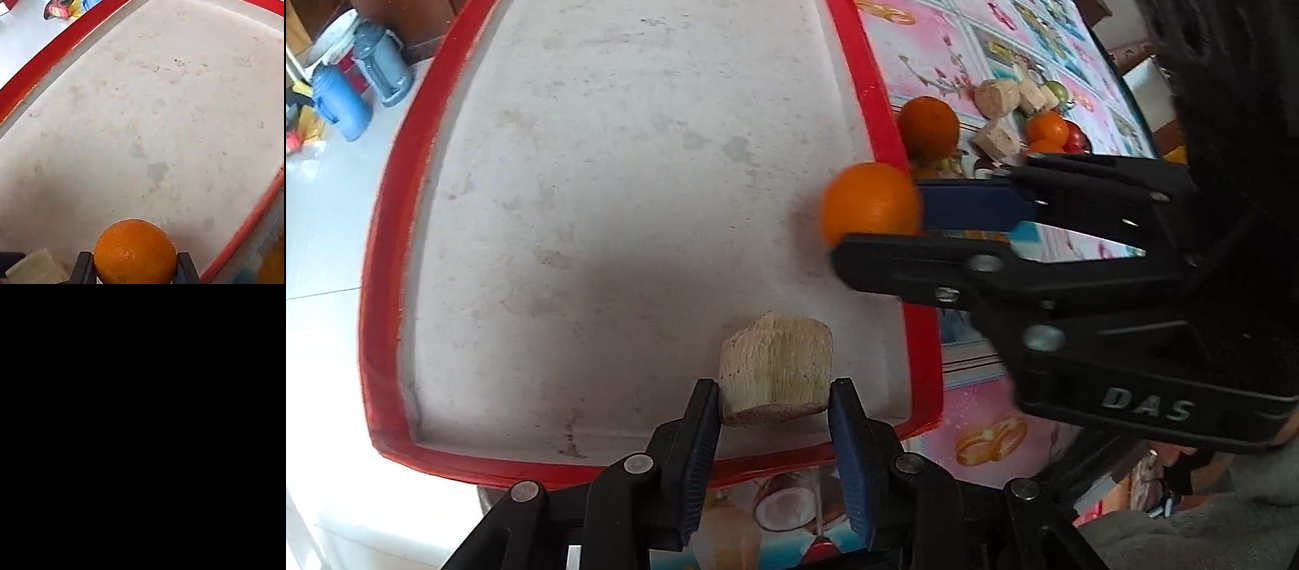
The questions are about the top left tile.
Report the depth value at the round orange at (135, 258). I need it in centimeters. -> It's 9.9 centimeters away.
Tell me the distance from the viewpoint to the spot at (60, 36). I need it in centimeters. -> 22.7 centimeters.
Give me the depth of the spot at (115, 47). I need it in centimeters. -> Around 24.3 centimeters.
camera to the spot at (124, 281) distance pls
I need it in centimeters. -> Around 9.8 centimeters.
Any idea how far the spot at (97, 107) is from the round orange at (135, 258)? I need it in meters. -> 0.137 meters or so.
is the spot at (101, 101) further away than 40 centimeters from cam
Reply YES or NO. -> NO
